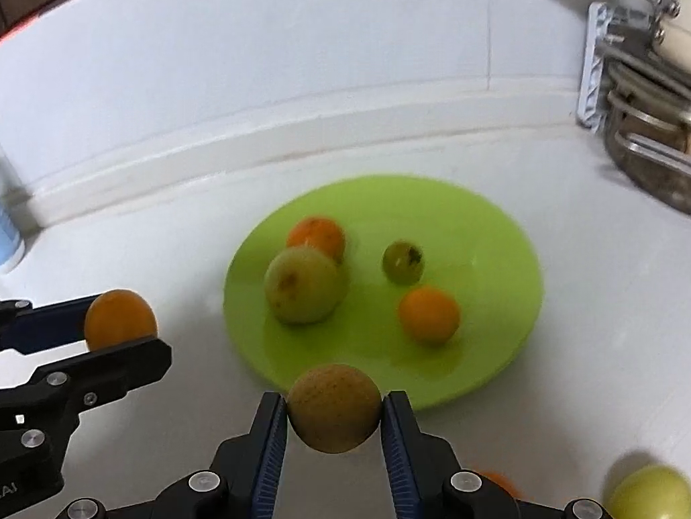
Q1. With the camera turned upside down around its lens axis, which side of the green apple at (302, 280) would the orange at (117, 316) be on, right or left? Format: JSON
A1. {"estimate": "right"}

Q2. Shove the green apple away from the orange at (117, 316): does it go right or left in this picture? Format: JSON
A2. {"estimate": "right"}

